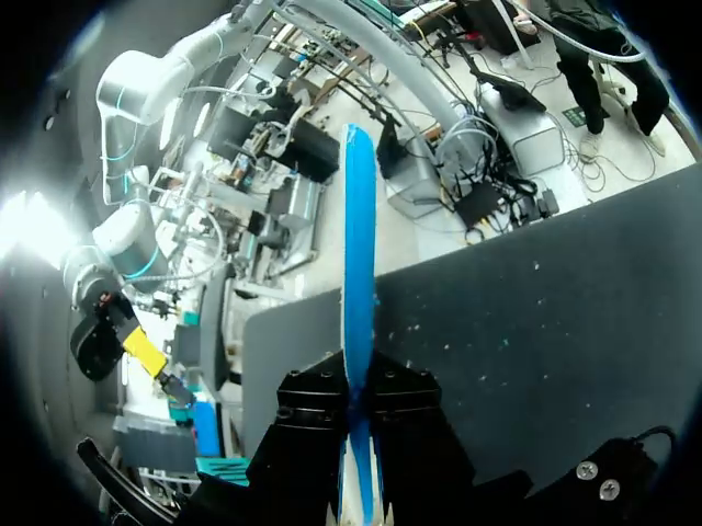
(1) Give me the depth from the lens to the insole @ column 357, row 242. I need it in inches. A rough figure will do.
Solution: 3 inches
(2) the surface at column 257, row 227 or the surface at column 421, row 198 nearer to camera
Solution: the surface at column 421, row 198
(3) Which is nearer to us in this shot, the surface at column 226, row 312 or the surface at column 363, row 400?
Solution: the surface at column 363, row 400
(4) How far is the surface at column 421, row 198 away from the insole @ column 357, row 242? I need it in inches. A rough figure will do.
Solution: 36 inches
